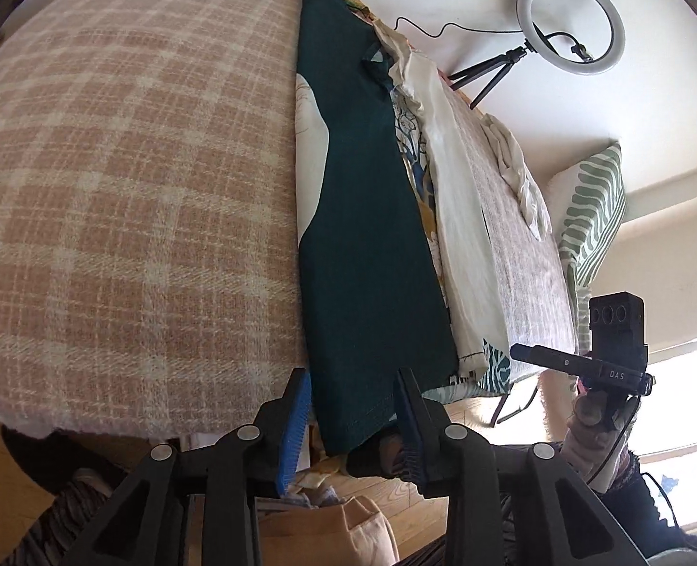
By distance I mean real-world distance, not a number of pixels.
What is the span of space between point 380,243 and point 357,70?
0.206 m

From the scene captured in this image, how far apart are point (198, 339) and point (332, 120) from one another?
173 millimetres

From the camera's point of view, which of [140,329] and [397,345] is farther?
[397,345]

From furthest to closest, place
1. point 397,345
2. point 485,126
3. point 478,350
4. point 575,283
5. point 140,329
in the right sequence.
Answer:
1. point 575,283
2. point 485,126
3. point 478,350
4. point 397,345
5. point 140,329

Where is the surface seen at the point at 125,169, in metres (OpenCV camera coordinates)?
(-0.110, -0.058, 0.108)

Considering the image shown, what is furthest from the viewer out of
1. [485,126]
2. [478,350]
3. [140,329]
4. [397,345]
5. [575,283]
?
[575,283]

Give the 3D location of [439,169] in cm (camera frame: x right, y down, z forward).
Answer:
(9.3, -11.9, 28.3)

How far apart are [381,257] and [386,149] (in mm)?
104

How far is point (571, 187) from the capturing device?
2.506 ft

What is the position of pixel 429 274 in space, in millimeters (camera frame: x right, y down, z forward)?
(60, -7, 215)

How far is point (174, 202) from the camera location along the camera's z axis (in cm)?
12.2

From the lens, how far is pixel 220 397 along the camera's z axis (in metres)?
0.113

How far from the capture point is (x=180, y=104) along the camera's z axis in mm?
134

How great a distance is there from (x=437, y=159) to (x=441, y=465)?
0.974ft

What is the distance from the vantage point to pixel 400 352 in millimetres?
175

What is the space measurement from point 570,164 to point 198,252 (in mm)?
1196

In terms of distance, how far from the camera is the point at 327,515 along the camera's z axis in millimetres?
308

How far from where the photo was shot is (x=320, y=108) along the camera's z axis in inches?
7.64

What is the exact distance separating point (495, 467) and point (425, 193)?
9.51 inches

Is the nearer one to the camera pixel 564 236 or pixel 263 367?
pixel 263 367

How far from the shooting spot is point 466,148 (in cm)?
39.6

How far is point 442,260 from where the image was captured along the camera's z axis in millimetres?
239
